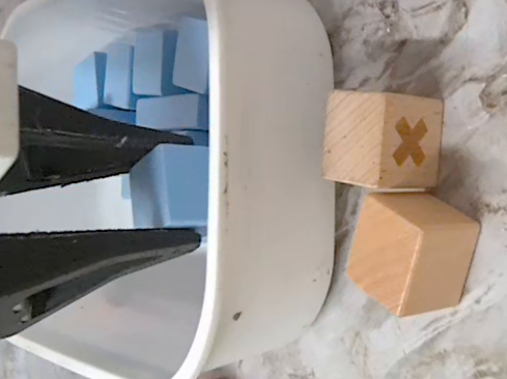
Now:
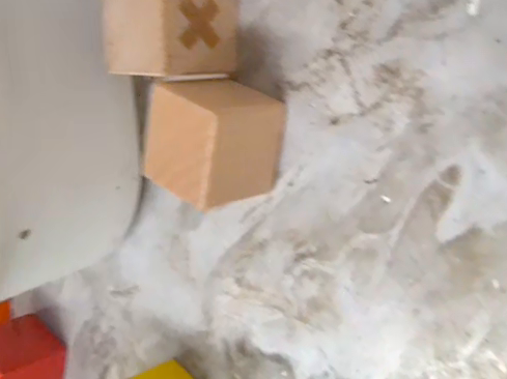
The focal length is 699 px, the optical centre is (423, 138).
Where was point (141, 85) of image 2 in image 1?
[343, 189]
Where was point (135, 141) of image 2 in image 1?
[332, 239]
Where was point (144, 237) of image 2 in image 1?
[327, 328]
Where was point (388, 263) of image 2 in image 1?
out of view
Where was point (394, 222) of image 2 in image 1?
out of view
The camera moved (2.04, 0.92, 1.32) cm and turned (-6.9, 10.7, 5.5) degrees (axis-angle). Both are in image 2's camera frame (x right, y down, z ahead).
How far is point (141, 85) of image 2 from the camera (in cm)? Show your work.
In image 1: (343, 189)
Lens distortion: small
Without the rotation = (343, 189) rotated by (6.9, -10.7, -5.5) degrees = (208, 119)
Parallax in x = 208 − 141 = 67 px
Pixels from centre = 208 − 423 = -215 px
Depth = (focal length × move right − pixels from centre × move ahead) ÷ parallax = (699 × 2.04 − (-215) × 1.32) ÷ 67 = (1425.96 − (-283.8)) ÷ 67 = 1709.76 ÷ 67 = 25.5 cm
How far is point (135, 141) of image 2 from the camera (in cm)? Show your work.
In image 1: (332, 239)
Lens distortion: small, but non-square pixels can throw off triangulation
Estimated depth ≈ 25.6 cm
